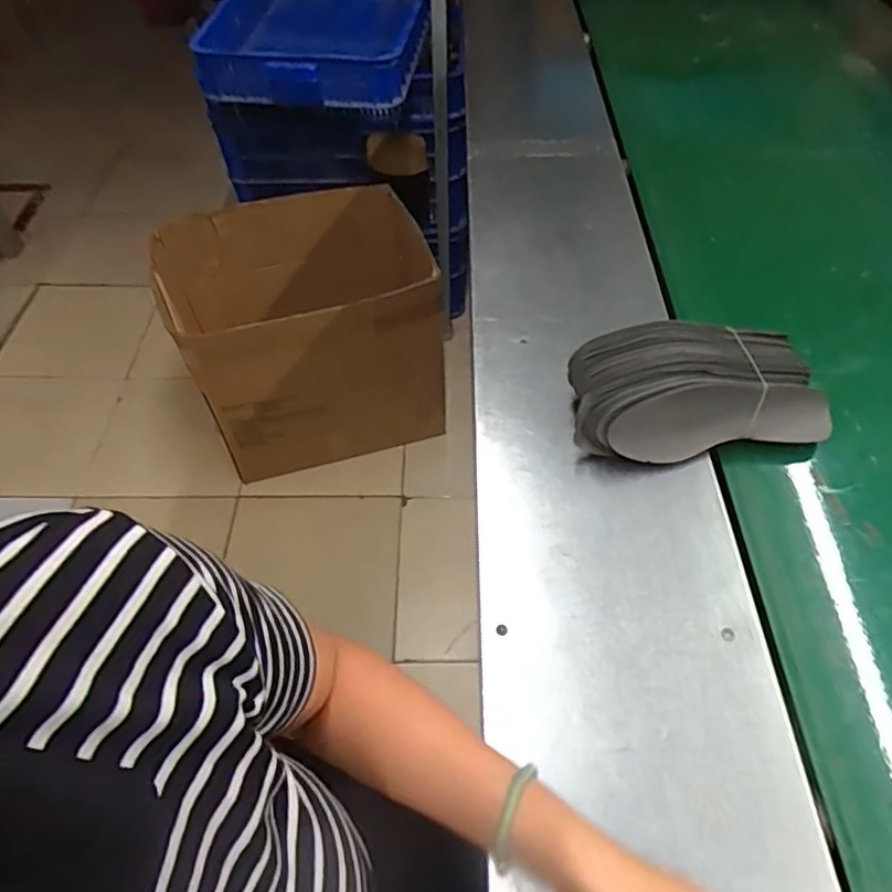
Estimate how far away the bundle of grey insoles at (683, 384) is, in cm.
65.4
